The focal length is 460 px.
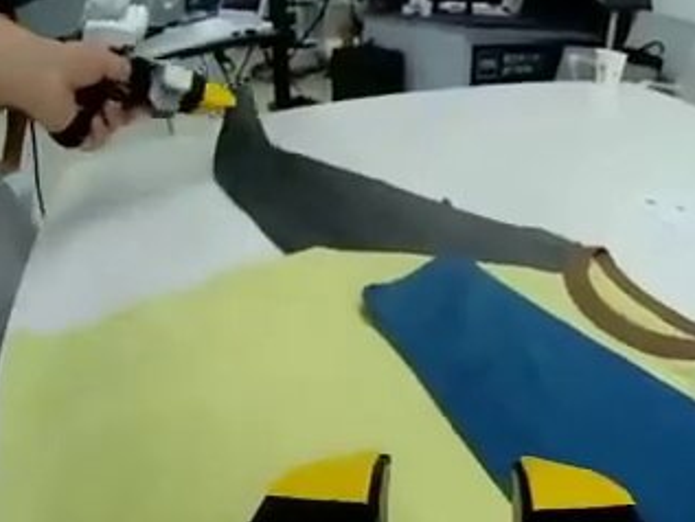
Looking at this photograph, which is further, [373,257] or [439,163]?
[439,163]

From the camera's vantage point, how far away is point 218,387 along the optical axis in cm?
24.6

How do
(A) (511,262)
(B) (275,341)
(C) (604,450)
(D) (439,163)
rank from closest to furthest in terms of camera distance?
(C) (604,450) < (B) (275,341) < (A) (511,262) < (D) (439,163)

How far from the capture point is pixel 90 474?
19.5 centimetres

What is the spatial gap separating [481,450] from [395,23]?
2708 millimetres

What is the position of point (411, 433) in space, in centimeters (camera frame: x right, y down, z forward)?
(2.8, 8.3, 21.2)

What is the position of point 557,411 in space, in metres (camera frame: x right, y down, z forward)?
(0.103, 0.077, 0.207)

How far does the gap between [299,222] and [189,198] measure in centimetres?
13.9

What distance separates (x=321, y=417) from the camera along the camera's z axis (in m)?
0.23

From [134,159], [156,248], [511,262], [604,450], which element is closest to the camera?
[604,450]

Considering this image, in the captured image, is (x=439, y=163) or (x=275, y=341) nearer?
(x=275, y=341)

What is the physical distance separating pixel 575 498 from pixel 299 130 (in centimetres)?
58.7

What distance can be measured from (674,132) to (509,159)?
370mm

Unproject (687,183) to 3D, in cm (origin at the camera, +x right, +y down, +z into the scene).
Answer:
(39.3, -9.1, 43.2)

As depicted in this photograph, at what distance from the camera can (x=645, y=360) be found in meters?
0.22

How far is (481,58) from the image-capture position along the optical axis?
2063 mm

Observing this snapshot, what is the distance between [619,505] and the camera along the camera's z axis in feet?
0.23

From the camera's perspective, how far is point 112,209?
1.471 ft

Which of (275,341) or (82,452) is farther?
(275,341)

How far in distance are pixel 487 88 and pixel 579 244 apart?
552mm

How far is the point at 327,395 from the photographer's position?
0.24 meters

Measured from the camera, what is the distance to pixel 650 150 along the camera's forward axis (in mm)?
519

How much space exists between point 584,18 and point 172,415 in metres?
3.29
